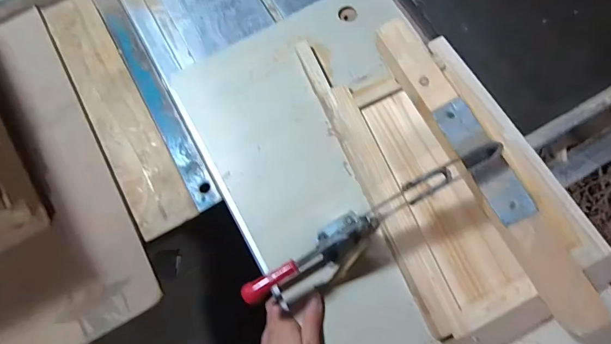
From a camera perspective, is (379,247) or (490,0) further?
(490,0)

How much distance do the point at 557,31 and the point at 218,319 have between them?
128.0 centimetres

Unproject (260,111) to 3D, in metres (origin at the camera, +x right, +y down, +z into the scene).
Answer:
(-0.070, -0.094, 0.569)

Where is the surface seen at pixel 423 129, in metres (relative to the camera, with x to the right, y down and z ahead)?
(0.174, -0.063, 0.542)

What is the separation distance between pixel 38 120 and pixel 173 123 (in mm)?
213

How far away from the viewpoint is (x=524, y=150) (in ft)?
1.687

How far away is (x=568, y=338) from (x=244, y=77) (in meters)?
0.579

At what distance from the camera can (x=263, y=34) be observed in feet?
2.058

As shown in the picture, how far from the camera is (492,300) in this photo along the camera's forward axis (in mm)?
479

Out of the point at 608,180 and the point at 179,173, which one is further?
the point at 608,180

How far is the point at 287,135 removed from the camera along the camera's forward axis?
571 millimetres

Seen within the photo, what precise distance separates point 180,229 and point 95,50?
2.733 ft

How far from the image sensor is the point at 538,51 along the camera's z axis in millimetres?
616

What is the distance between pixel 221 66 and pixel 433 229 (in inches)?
16.42

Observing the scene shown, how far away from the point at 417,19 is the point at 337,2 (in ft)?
0.453

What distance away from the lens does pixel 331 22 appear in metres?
0.621

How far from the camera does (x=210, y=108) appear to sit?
0.576 m

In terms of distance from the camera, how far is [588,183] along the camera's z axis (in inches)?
51.58

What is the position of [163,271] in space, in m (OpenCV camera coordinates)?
(-0.515, 0.363, 1.337)

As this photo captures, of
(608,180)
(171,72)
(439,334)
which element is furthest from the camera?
(608,180)

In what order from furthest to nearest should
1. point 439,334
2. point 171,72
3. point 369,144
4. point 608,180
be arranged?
point 608,180 → point 171,72 → point 369,144 → point 439,334

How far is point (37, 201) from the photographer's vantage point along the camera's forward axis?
52.7 centimetres
